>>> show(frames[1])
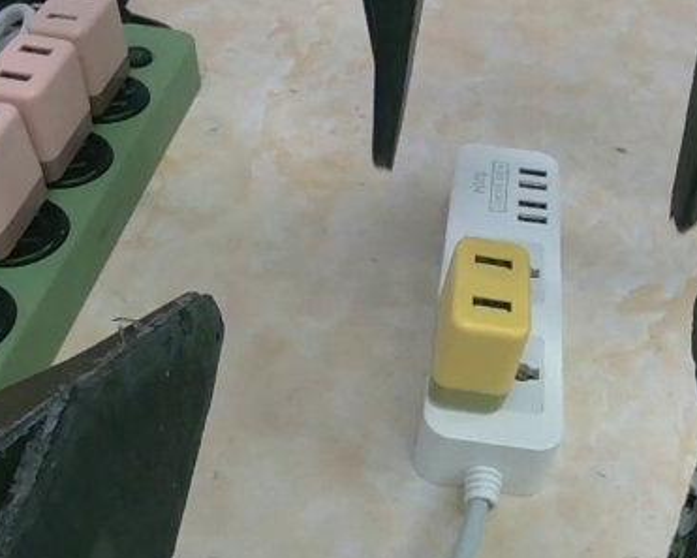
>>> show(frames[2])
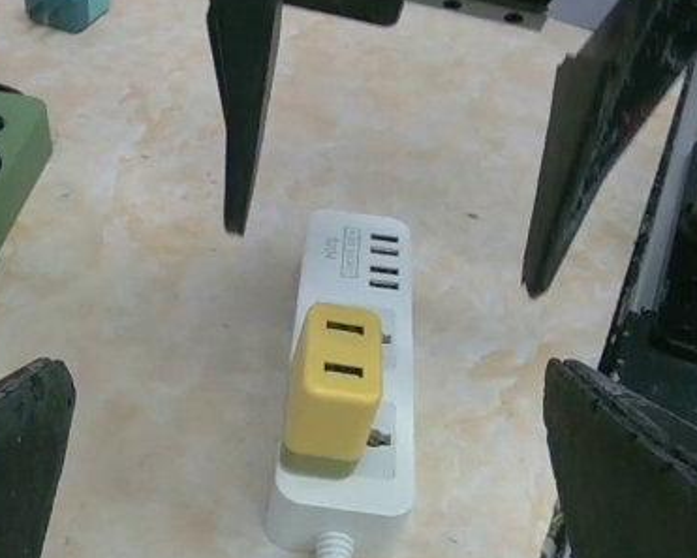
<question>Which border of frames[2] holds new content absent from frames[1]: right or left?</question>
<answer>right</answer>
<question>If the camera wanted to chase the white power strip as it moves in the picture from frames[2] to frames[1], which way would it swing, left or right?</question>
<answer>right</answer>
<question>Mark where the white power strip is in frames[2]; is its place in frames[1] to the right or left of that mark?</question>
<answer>right</answer>
